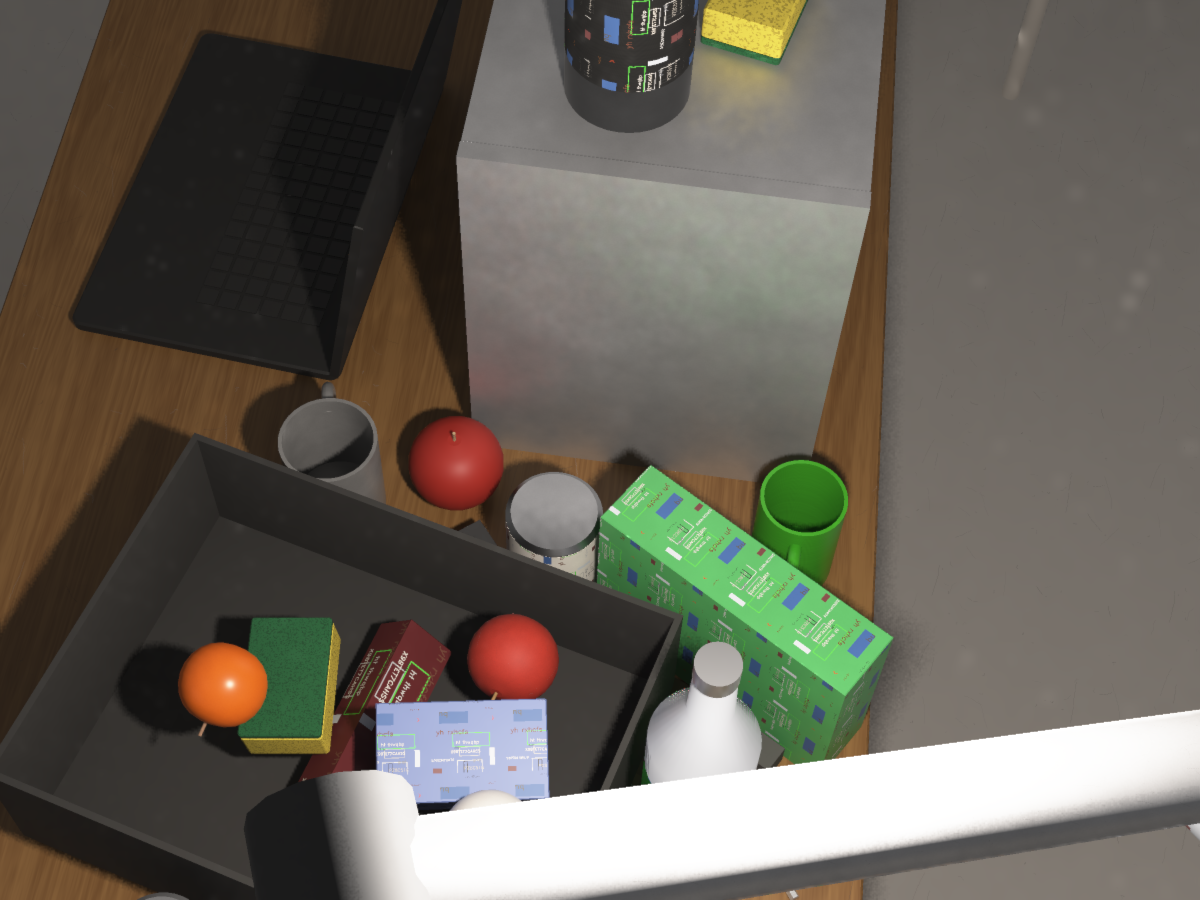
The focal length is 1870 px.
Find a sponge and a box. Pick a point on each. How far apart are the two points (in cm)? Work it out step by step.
Sponge: at (294, 685), depth: about 135.5 cm
Box: at (465, 748), depth: about 130.4 cm
Offset in the image plane: about 13.3 cm
Depth offset = 135.5 - 130.4 = 5.1 cm
Total distance = sqrt(offset in the image plane^2 + depth offset^2) = sqrt(13.3^2 + 5.1^2) = 14.2 cm
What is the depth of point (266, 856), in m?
0.657
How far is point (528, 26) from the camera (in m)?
1.323
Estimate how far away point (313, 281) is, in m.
1.638
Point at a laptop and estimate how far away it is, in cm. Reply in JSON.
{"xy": [267, 202], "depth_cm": 168.3}
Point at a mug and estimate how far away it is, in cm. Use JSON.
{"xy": [802, 509], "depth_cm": 150.7}
